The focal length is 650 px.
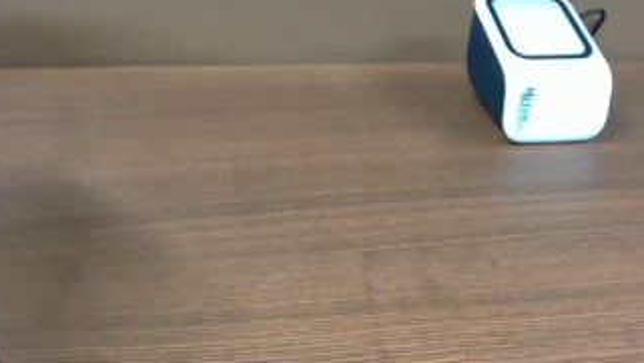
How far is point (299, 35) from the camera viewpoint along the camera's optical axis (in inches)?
24.67

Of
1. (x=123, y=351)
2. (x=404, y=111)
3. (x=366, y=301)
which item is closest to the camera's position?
(x=123, y=351)

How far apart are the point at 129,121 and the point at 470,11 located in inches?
13.45

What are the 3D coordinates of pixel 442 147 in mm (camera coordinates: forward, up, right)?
(504, 27, 94)

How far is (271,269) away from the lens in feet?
1.249

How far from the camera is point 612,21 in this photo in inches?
25.58

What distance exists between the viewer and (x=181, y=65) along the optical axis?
24.89 inches

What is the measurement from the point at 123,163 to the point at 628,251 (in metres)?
0.345

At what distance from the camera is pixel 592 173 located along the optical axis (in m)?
0.480

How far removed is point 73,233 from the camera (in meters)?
0.405

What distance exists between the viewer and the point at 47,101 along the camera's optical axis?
0.547 m

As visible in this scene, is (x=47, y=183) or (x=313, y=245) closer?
(x=313, y=245)

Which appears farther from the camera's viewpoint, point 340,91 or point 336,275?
point 340,91

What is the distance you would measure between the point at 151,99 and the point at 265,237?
0.216m

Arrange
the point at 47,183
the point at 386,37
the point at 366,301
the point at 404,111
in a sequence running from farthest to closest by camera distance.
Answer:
the point at 386,37, the point at 404,111, the point at 47,183, the point at 366,301

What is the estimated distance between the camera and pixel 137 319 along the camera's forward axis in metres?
0.347

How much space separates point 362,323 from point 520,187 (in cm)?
17.9

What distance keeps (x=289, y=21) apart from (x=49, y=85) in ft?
0.740

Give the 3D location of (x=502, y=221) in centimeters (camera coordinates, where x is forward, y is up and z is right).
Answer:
(42.6, -2.6, 11.8)

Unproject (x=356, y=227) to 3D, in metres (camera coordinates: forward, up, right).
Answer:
(0.418, -0.029, 0.022)

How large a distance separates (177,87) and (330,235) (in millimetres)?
245

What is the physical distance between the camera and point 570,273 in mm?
384

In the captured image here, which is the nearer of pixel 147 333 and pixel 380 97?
pixel 147 333
